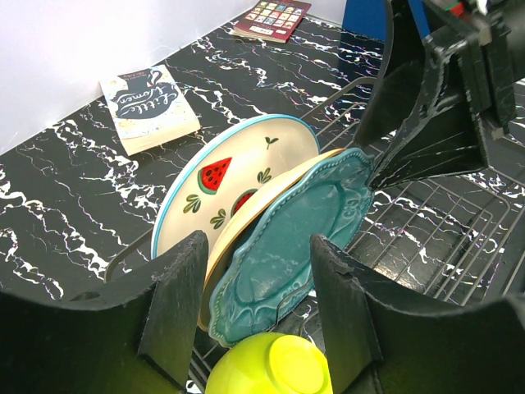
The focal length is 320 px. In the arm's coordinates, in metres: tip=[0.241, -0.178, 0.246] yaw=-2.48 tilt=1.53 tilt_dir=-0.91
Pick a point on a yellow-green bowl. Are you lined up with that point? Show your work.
Yellow-green bowl: at (271, 363)
Going straight down, the gripper lands at: (270, 331)
Gap right in the picture ~ 0.001 m
Gap up in the picture ~ -0.028 m
Picture right, in the arm's axes = (cos(yaw), sin(yaw)) = (cos(-2.48), sin(-2.48)) = (-0.789, -0.614)
Picture up, in the arm's axes = (-sin(yaw), cos(yaw)) = (0.614, -0.789)
Move = gap right * picture right + gap up * picture up = 0.001 * (-0.789, -0.614) + (-0.028) * (0.614, -0.789) = (-0.018, 0.021) m
Target = tip + move = (0.241, -0.178) + (-0.018, 0.021) = (0.223, -0.157) m
Length of the move = sqrt((-0.018)**2 + 0.021**2) = 0.028 m
Lined up (within 0.02 m)? 0.028 >= 0.02, so no
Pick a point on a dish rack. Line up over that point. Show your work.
Dish rack: at (435, 235)
Going straight down, the gripper lands at: (270, 331)
Gap right in the picture ~ 0.209 m
Gap up in the picture ~ 0.140 m
Picture right, in the arm's axes = (cos(yaw), sin(yaw)) = (cos(-2.48), sin(-2.48)) = (-0.789, -0.614)
Picture up, in the arm's axes = (-sin(yaw), cos(yaw)) = (0.614, -0.789)
Move = gap right * picture right + gap up * picture up = 0.209 * (-0.789, -0.614) + 0.140 * (0.614, -0.789) = (-0.079, -0.239) m
Target = tip + move = (0.241, -0.178) + (-0.079, -0.239) = (0.162, -0.417) m
Length of the move = sqrt((-0.079)**2 + (-0.239)**2) = 0.252 m
Already lined up (within 0.02 m)? 0.252 >= 0.02, so no
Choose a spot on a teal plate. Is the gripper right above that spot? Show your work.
Teal plate: at (329, 204)
Going straight down, the gripper lands at: (270, 331)
Gap right in the picture ~ 0.053 m
Gap up in the picture ~ 0.091 m
Picture right, in the arm's axes = (cos(yaw), sin(yaw)) = (cos(-2.48), sin(-2.48)) = (-0.789, -0.614)
Picture up, in the arm's axes = (-sin(yaw), cos(yaw)) = (0.614, -0.789)
Move = gap right * picture right + gap up * picture up = 0.053 * (-0.789, -0.614) + 0.091 * (0.614, -0.789) = (0.014, -0.104) m
Target = tip + move = (0.241, -0.178) + (0.014, -0.104) = (0.255, -0.282) m
Length of the move = sqrt(0.014**2 + (-0.104)**2) = 0.105 m
Lined up (within 0.02 m)? 0.105 >= 0.02, so no
